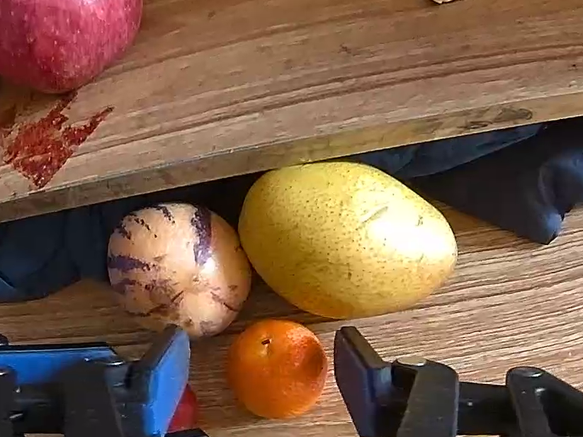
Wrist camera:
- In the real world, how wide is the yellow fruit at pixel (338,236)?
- 2.7 in
